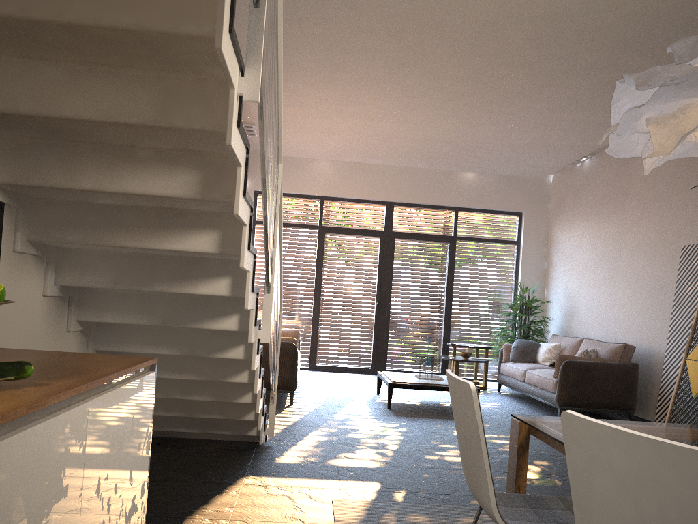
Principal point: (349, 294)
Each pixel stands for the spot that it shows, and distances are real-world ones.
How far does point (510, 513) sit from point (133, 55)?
6.23ft

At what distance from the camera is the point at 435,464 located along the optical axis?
14.6 feet

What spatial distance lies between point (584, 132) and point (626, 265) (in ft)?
5.72

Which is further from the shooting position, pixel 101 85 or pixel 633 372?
pixel 633 372

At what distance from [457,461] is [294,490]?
5.00 ft

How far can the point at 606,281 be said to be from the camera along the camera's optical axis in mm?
8126

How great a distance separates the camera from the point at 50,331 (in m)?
2.75

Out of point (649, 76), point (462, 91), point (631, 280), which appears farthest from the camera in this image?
point (631, 280)

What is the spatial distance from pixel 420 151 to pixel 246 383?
5.96 metres

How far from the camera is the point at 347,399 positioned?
725 centimetres

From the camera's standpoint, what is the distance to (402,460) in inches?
178

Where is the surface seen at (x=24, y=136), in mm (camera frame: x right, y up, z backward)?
(-1137, 554, -2113)

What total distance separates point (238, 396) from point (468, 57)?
3641 millimetres

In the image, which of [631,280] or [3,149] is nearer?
[3,149]

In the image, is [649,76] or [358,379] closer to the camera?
[649,76]

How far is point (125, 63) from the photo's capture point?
182 cm

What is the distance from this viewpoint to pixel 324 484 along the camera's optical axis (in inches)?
149

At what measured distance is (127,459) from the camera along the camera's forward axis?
1.96m

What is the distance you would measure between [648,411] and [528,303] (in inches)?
113

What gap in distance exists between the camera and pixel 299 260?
33.2 feet

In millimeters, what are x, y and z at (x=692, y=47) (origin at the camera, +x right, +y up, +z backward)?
(851, 613, -1494)

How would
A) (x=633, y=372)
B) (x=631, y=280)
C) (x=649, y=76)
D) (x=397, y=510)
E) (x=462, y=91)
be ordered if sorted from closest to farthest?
(x=649, y=76)
(x=397, y=510)
(x=462, y=91)
(x=633, y=372)
(x=631, y=280)

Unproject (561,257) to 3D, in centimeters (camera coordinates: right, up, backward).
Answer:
(339, 60, -964)
